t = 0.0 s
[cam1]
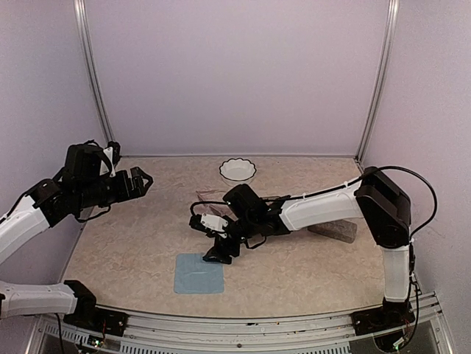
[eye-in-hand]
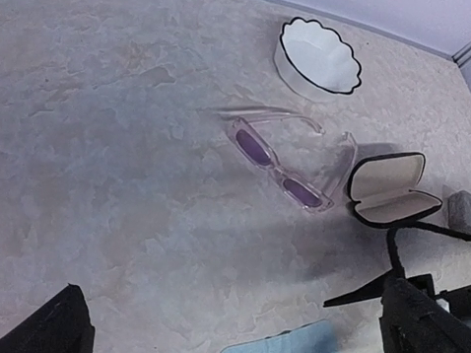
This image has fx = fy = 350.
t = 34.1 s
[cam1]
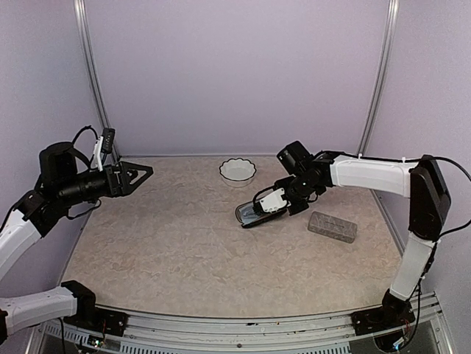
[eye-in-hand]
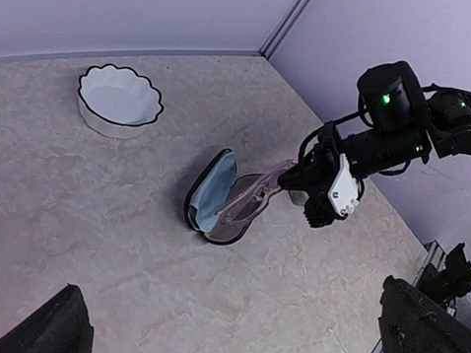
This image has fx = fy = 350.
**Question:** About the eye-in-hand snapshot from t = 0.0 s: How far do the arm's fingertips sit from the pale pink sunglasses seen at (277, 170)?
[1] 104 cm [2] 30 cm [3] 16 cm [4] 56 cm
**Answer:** 2

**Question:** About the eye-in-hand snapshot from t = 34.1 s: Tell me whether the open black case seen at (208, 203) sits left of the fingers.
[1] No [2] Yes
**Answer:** 2

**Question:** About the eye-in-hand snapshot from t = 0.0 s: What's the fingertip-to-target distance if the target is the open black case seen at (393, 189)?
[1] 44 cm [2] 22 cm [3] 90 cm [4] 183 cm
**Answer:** 1

